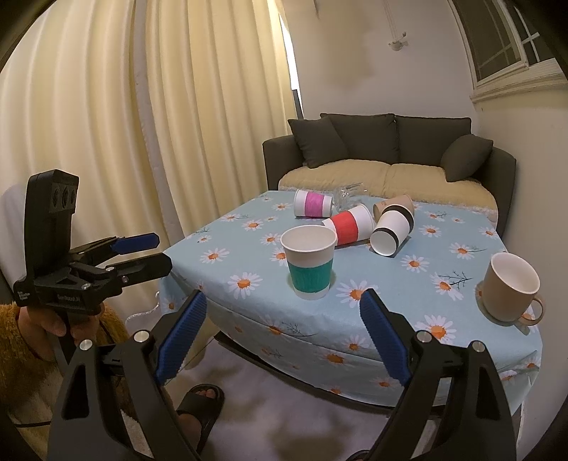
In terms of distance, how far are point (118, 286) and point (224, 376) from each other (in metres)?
0.630

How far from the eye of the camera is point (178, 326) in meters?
0.081

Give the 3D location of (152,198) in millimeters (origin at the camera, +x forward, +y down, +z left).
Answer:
(821, -162, 559)

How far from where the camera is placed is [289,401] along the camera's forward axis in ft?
1.604

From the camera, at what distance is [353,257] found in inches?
15.13

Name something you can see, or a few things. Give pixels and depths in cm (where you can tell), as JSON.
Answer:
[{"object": "pink-banded cup", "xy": [313, 207], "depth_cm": 53.2}, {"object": "black-banded cup", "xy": [392, 228], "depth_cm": 35.0}, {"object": "brown cup", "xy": [381, 209]}, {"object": "red-banded cup", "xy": [350, 225], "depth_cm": 39.2}, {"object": "green-banded paper cup", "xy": [310, 264], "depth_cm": 26.8}, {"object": "beige mug", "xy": [511, 286]}]

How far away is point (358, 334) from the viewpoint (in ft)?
0.804

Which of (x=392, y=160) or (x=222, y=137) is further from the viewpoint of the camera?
(x=392, y=160)

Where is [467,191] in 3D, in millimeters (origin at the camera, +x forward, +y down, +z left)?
(678, -190, -807)

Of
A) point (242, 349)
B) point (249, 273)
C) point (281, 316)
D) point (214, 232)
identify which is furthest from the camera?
point (242, 349)

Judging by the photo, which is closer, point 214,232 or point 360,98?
point 214,232

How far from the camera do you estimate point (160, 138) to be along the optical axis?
79.8cm

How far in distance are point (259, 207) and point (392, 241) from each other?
0.445 meters

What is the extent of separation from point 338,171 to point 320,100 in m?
0.817

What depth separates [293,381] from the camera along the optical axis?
549 millimetres

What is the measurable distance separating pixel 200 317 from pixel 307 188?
3.388ft

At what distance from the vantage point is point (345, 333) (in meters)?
0.253

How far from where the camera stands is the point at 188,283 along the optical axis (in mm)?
441
